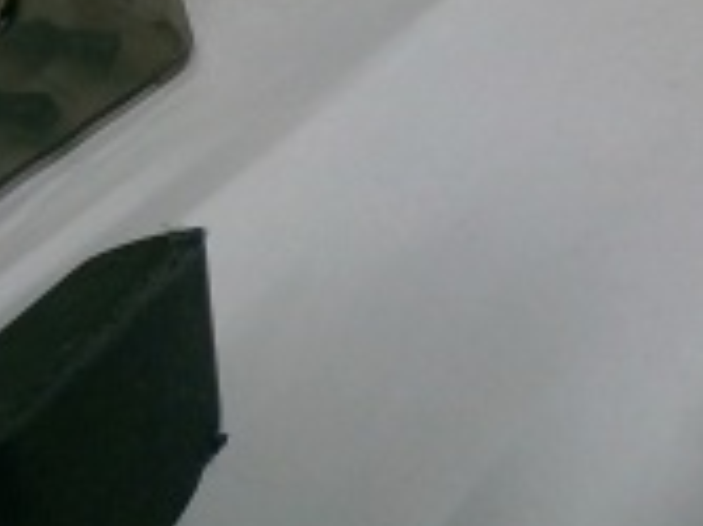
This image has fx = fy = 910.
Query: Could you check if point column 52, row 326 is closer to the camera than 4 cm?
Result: no
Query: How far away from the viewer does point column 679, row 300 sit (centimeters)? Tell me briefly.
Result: Roughly 15.5 cm from the viewpoint.
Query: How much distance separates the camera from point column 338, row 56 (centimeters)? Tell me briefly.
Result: About 20.2 cm from the camera.
